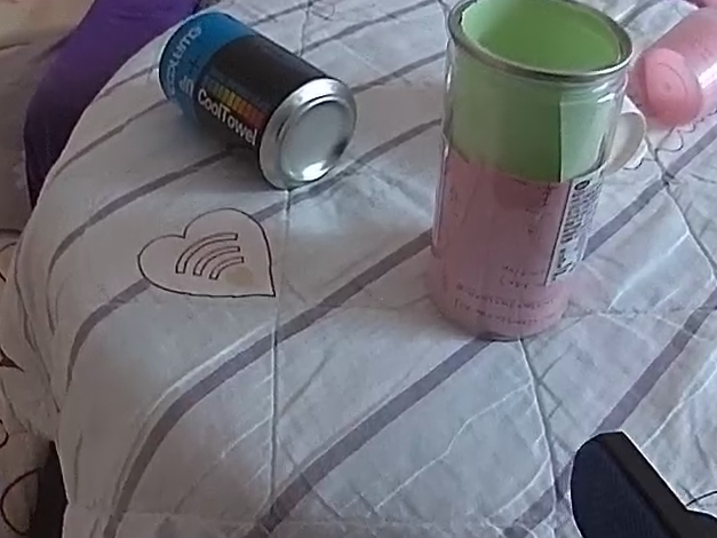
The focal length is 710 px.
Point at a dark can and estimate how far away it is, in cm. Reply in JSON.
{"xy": [231, 79], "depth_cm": 36.5}
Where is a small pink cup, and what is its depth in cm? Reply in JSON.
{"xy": [701, 63], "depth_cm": 36.3}
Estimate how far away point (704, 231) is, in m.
0.323
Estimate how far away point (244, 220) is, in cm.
35.8
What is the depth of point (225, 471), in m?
0.266
